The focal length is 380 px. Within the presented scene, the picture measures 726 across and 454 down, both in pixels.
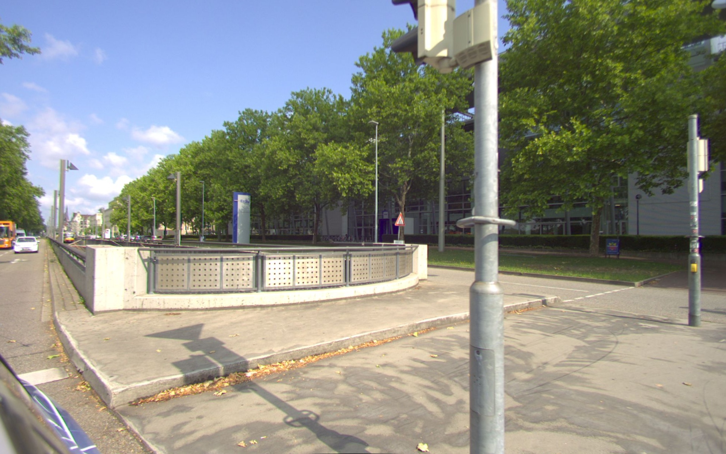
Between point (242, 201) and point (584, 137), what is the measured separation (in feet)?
111

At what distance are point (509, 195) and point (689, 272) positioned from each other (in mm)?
8477

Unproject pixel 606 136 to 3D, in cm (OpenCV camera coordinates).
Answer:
(1050, -367, 1588)

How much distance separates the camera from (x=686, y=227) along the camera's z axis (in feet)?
105

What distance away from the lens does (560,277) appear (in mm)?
14862

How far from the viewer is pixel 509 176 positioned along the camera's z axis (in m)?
22.6

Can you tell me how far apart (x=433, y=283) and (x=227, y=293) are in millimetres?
3704

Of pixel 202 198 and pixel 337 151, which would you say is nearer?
pixel 337 151

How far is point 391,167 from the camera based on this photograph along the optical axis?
3069 cm

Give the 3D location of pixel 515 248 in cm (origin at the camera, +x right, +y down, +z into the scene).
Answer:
(1330, 184, 3160)

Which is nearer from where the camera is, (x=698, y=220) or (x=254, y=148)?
(x=698, y=220)

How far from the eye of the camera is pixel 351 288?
5.92 metres

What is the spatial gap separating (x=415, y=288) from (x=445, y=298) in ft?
3.21

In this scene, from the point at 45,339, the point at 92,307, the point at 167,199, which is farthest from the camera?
the point at 167,199

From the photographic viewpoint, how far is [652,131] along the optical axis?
15.3 m

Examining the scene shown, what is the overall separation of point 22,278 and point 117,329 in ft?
55.0

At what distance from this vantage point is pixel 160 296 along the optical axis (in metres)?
5.16

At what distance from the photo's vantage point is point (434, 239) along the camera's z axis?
39.1m

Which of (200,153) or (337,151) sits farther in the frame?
(200,153)

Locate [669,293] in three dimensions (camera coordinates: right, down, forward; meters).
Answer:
(9.62, 2.03, 11.65)

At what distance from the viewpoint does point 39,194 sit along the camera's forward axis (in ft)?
240

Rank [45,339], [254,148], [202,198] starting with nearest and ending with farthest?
[45,339] < [254,148] < [202,198]

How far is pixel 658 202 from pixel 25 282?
4444 centimetres
